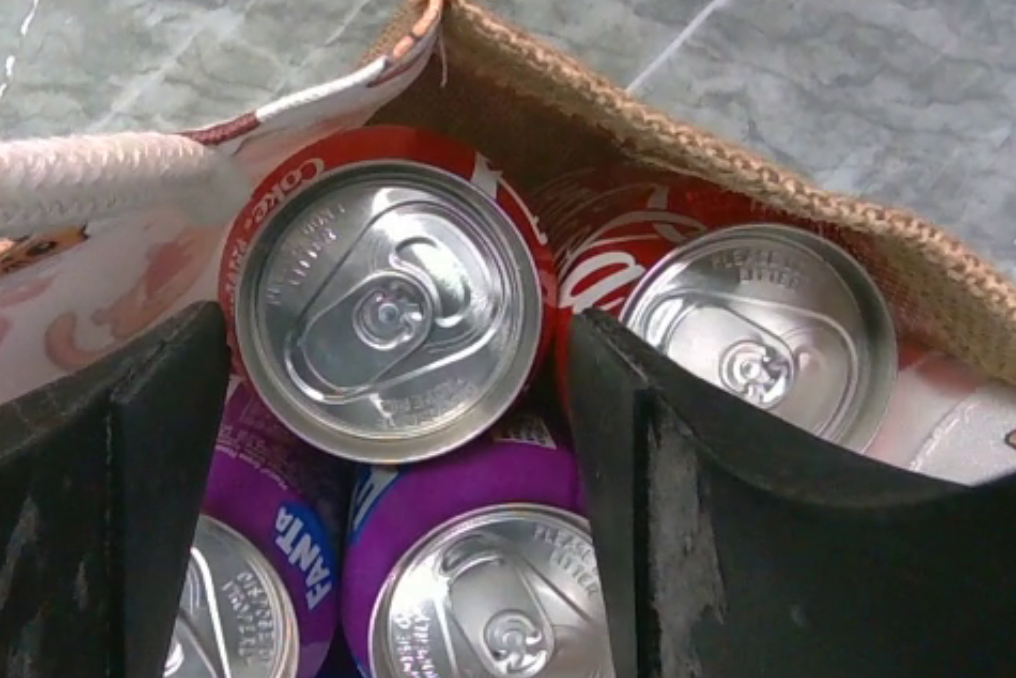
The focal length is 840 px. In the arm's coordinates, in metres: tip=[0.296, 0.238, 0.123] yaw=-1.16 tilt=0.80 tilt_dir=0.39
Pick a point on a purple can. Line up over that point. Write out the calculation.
Purple can: pixel (471, 593)
Going straight down, the gripper lands at: (411, 313)
Error right in the picture ≈ 0.011 m
Error up in the picture ≈ -0.053 m
Picture right, in the arm's axes = (cos(yaw), sin(yaw)) = (cos(-1.16), sin(-1.16)) = (0.399, -0.917)
Picture up, in the arm's axes = (-sin(yaw), cos(yaw)) = (0.917, 0.399)
Move = error right · picture right + error up · picture up = 0.011 · (0.399, -0.917) + (-0.053) · (0.917, 0.399) = (-0.044, -0.031) m
Goal = tip + move = (0.296, 0.238) + (-0.044, -0.031) = (0.252, 0.207) m
Length of the move = √((-0.044)² + (-0.031)²) = 0.054 m
Lined up before the move (within 0.02 m)? 0.054 ≥ 0.02, so no
